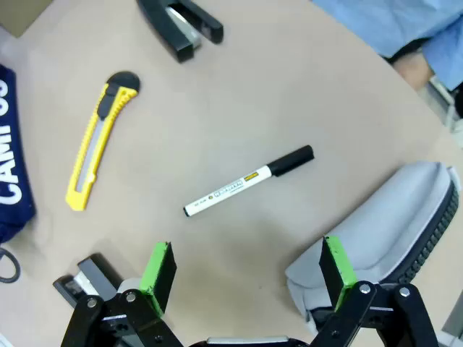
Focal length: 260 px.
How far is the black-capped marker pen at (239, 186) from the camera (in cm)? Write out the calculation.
Real size ≈ 13.6 cm
Endpoints: (186, 213), (311, 151)
Size in the image = sqrt((311 - 186)^2 + (213 - 151)^2) = 140 px
Depth = focal length * real size / size in the image = 260 * 13.6 / 140 = 25.3 cm
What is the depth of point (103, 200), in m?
0.23
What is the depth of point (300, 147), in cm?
26.4
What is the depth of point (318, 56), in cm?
27.9
